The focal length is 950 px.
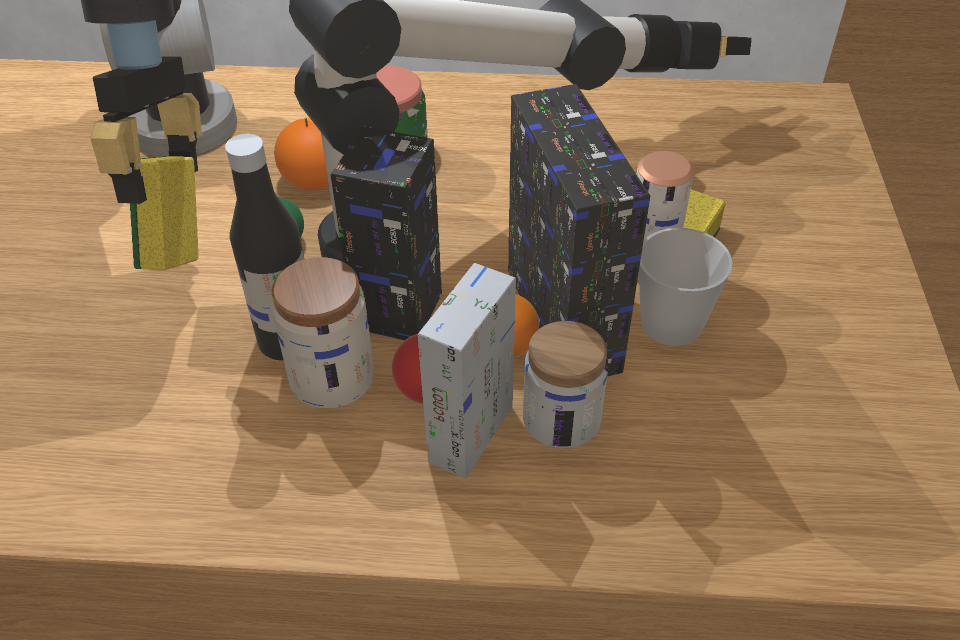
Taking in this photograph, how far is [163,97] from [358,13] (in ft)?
0.688

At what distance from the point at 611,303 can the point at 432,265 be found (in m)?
0.190

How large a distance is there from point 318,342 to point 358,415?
9.8 cm

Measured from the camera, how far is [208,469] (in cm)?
83.1

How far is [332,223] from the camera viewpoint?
100.2 cm

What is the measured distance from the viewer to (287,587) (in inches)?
30.69

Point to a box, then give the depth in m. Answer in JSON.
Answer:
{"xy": [574, 217], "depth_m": 0.745}

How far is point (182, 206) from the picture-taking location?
910mm

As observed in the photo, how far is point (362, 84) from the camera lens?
84.2 cm

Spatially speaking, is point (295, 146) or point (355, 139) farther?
point (295, 146)

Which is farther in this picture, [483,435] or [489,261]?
[489,261]

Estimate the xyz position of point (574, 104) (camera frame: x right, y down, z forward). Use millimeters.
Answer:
(83, -188, 833)

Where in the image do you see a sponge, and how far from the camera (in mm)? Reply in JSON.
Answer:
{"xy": [165, 215], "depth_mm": 882}

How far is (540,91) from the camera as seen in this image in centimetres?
84.7

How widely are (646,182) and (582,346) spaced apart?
197 mm

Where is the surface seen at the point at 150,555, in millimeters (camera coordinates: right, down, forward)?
(-267, 191, 774)

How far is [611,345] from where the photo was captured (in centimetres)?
86.7

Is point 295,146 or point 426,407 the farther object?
point 295,146

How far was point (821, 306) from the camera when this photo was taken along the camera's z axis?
0.961 meters
